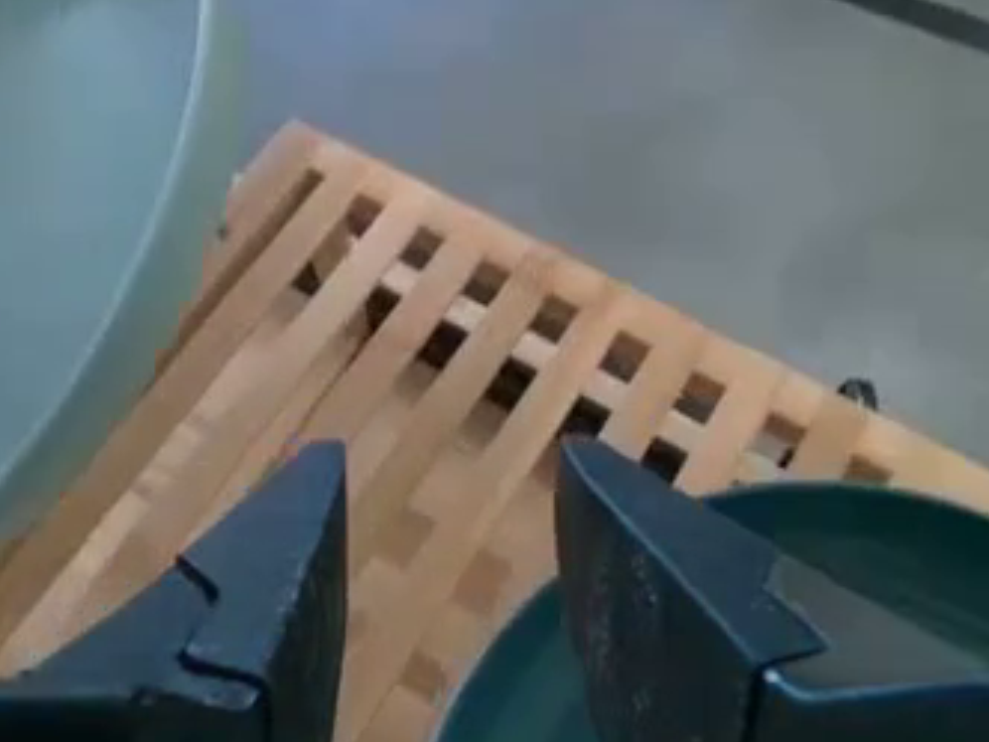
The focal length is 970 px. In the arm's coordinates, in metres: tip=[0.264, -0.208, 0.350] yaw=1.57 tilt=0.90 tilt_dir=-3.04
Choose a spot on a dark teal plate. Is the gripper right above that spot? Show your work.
Dark teal plate: at (984, 585)
Going straight down, the gripper lands at: (485, 692)
Error right in the picture ~ 0.120 m
Error up in the picture ~ 0.023 m
Picture right, in the arm's axes = (cos(yaw), sin(yaw)) = (cos(1.57), sin(1.57)) = (0.001, 1.000)
Picture up, in the arm's axes = (-sin(yaw), cos(yaw)) = (-1.000, 0.001)
Move = error right * picture right + error up * picture up = 0.120 * (0.001, 1.000) + 0.023 * (-1.000, 0.001) = (-0.023, 0.120) m
Goal = tip + move = (0.264, -0.208) + (-0.023, 0.120) = (0.241, -0.088) m
Distance to move = sqrt((-0.023)**2 + 0.120**2) = 0.122 m
Lined up (within 0.02 m)? 0.122 >= 0.02, so no
